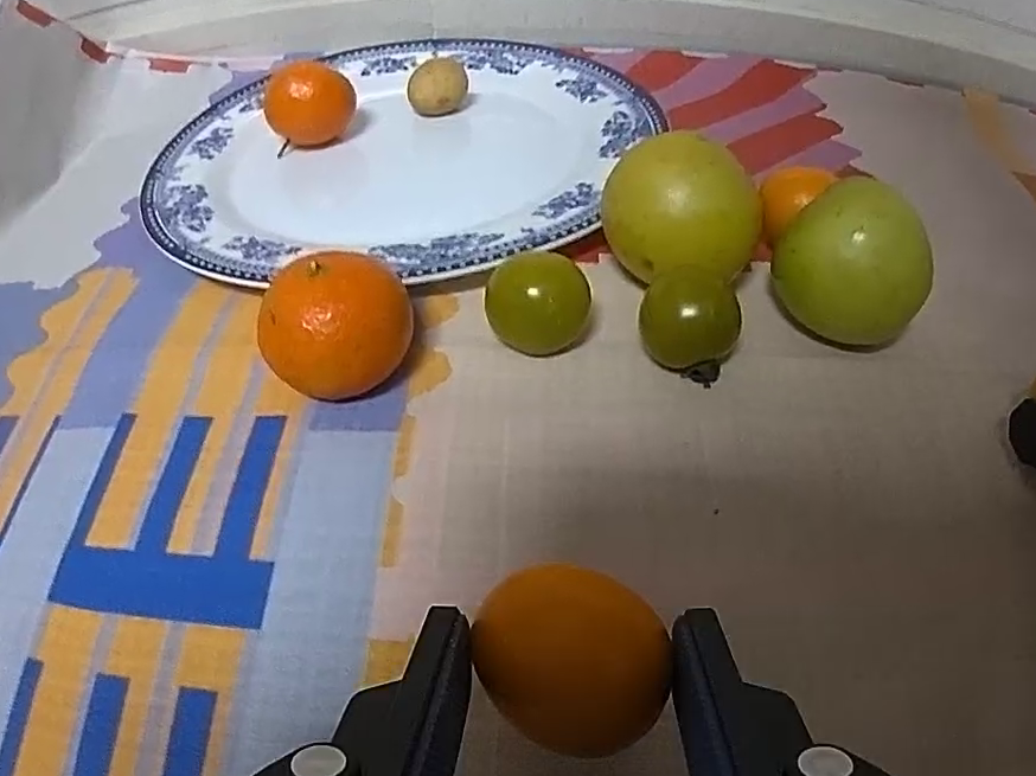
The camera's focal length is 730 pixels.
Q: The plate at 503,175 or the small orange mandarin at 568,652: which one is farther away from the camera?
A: plate
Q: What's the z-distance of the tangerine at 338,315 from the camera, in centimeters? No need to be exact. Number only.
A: 17
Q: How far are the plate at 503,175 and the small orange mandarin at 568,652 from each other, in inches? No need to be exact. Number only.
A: 8
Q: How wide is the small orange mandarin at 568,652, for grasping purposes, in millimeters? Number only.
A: 33
